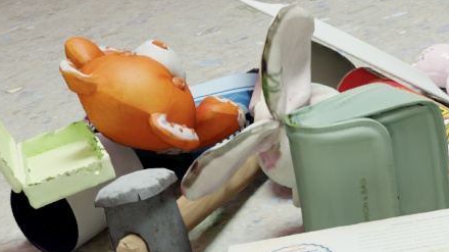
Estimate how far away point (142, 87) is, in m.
0.76
